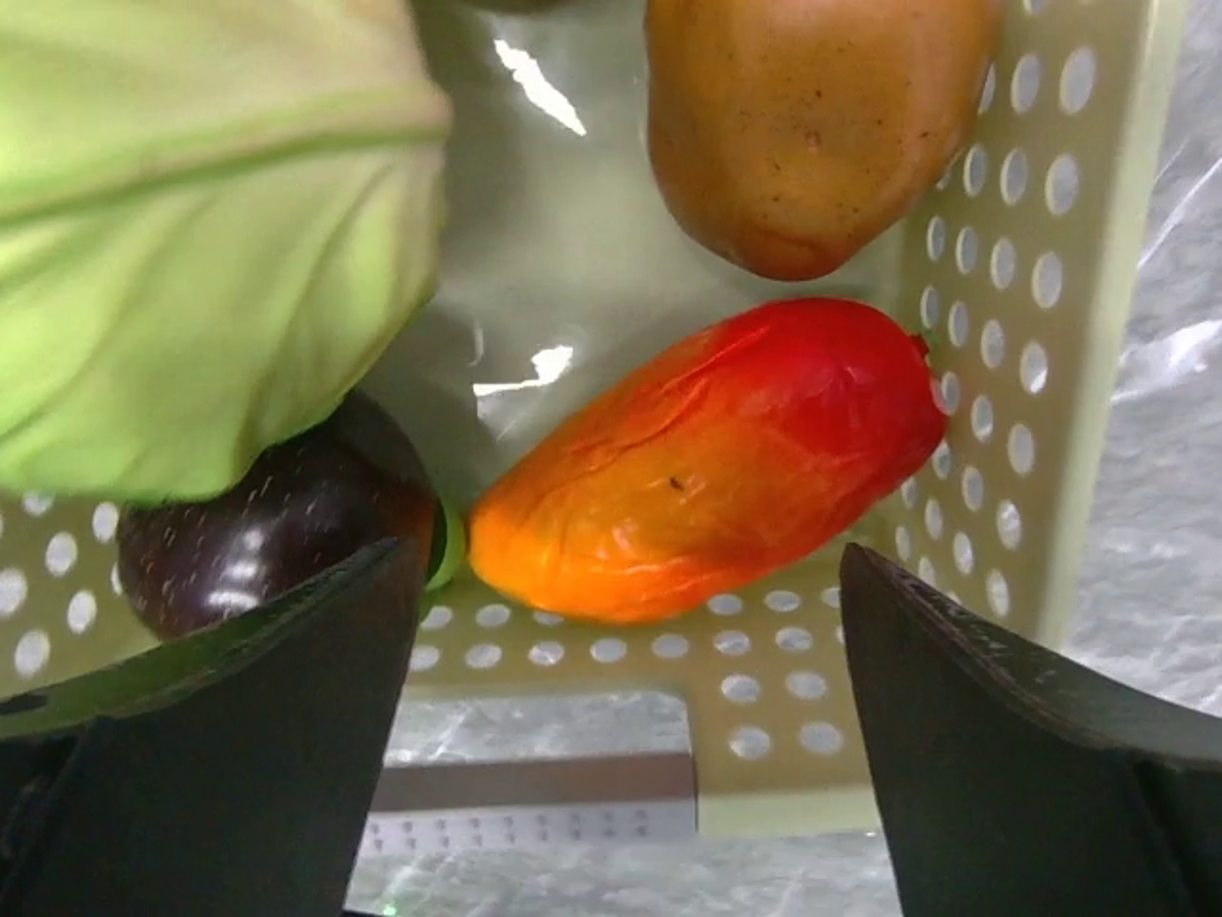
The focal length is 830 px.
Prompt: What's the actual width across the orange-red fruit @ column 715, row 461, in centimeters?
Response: 5.2 centimeters.

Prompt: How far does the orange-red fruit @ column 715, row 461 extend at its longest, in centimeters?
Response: 10.4 centimeters.

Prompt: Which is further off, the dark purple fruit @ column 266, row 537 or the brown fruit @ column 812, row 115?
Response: The dark purple fruit.

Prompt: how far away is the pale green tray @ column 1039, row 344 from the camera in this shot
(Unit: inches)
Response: 5.5 inches.

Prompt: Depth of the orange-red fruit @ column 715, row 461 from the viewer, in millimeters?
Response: 165 millimeters.

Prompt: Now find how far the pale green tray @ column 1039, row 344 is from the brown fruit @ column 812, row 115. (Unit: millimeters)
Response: 54 millimeters.

